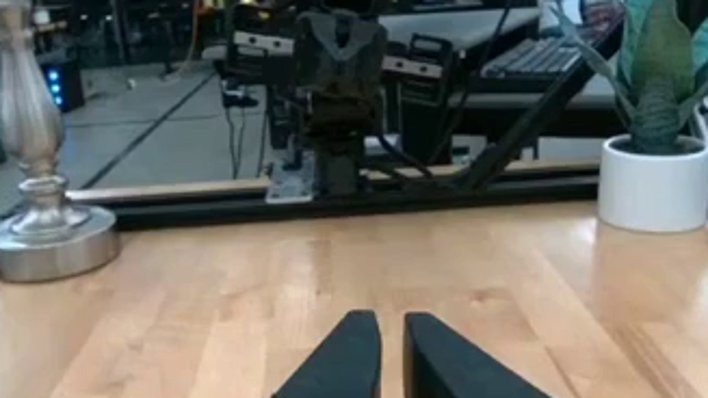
Q1. Pixel (347, 362) vs pixel (412, 150): is the first one nearer the camera? Yes or no?
A1. Yes.

Q2. Distance between pixel (206, 260) and pixel (319, 215) please
A2. roughly 148mm

Q3. What's the depth of pixel (206, 260) in this frame?
A3. That's 648mm.

Q4. What's the distance to pixel (319, 215) from the camera position?
A4. Roughly 749mm from the viewpoint.

Q5. Does pixel (217, 254) fall at a range of less than 1000mm from the camera? Yes or no?
A5. Yes.

